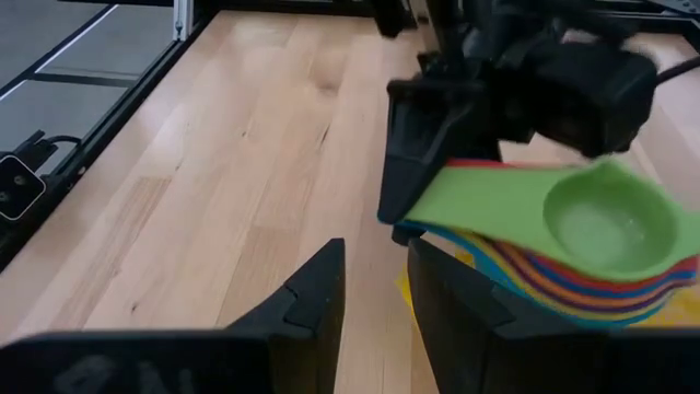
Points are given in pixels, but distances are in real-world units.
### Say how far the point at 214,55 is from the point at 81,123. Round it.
about 153 centimeters

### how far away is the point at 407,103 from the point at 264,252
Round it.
about 16 centimeters

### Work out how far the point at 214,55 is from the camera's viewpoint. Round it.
about 48 centimeters

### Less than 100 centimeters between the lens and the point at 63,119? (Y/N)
N

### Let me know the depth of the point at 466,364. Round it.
about 7 centimeters

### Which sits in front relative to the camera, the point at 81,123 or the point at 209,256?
the point at 209,256

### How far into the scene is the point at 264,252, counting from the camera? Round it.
about 28 centimeters

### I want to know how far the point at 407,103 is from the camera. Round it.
about 20 centimeters

